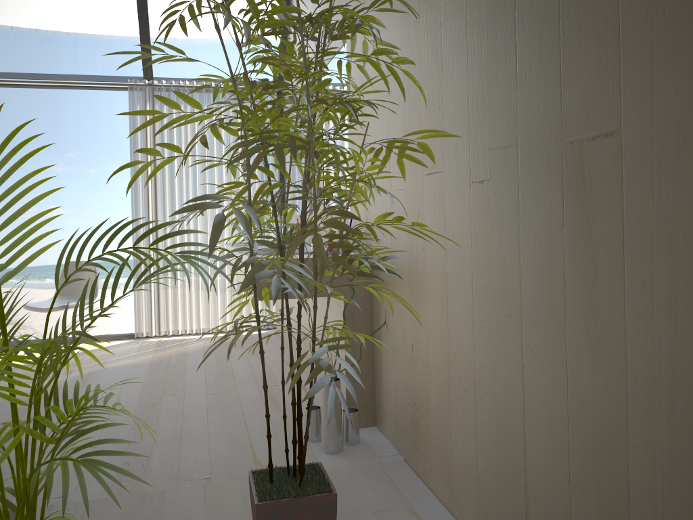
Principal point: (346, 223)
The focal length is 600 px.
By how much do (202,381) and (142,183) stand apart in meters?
1.99

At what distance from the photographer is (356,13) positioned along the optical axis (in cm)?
132

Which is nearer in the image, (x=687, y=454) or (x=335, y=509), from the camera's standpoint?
(x=687, y=454)

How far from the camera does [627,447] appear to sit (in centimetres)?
111

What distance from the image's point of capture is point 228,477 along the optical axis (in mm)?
2211

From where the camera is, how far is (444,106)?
1878 mm

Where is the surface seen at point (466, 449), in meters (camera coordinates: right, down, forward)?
(0.36, 0.67, 1.78)

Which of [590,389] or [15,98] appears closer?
[590,389]

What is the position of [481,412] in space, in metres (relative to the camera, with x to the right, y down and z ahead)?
(0.38, 0.53, 1.68)

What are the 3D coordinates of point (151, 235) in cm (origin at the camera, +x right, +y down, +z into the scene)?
(-158, 10, 486)

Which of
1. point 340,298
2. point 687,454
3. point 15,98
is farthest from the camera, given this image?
point 15,98

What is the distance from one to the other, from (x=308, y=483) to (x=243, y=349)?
9.81 ft

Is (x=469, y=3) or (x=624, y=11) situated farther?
(x=469, y=3)

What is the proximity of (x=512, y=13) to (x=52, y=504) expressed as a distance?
210 cm

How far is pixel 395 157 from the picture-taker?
2345mm

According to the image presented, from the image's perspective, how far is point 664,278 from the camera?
1010 mm

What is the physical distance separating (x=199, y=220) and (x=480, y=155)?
369 cm

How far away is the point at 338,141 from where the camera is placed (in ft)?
10.8

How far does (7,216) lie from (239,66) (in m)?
6.44

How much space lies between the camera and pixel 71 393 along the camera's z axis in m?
3.36

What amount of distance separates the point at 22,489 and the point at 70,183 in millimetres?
14252

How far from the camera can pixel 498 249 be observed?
156 cm

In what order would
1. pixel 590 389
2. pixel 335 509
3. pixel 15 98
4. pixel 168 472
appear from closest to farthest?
pixel 590 389, pixel 335 509, pixel 168 472, pixel 15 98
